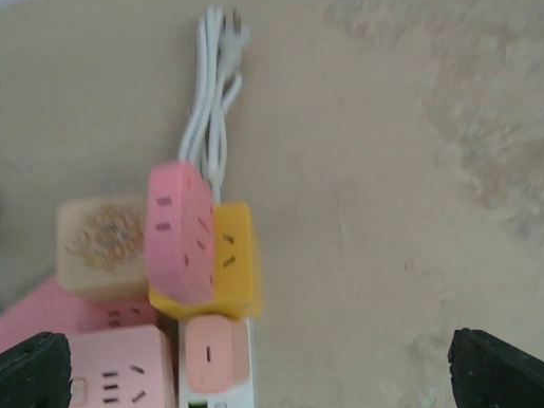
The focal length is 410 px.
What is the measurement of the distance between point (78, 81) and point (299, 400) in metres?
0.351

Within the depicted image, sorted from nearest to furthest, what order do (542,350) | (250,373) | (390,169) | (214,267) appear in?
(214,267), (250,373), (542,350), (390,169)

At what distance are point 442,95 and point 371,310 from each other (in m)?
0.201

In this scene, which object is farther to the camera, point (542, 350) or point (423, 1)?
point (423, 1)

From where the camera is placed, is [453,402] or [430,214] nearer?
[453,402]

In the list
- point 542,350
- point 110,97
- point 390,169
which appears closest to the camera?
point 542,350

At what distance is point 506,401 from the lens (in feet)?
0.251

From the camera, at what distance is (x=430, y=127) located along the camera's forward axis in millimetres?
360

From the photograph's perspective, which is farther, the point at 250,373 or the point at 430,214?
the point at 430,214

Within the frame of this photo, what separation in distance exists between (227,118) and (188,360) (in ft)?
0.721

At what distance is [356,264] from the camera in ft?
1.049

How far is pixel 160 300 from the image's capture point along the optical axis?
224 millimetres

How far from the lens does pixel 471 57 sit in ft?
1.262

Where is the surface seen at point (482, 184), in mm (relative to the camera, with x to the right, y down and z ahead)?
(169, -16, 339)

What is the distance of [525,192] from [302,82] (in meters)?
0.208

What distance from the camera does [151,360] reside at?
218mm

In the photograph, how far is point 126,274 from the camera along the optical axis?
0.773 ft

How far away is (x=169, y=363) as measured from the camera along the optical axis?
235 mm

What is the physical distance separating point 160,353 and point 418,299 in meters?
0.191

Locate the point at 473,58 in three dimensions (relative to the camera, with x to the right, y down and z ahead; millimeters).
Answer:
(184, -133, 384)

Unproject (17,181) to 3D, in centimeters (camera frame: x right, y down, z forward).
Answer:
(-23.1, -2.1, 36.2)

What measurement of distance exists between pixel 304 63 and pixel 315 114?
5.7cm

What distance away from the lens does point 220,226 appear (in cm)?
24.0
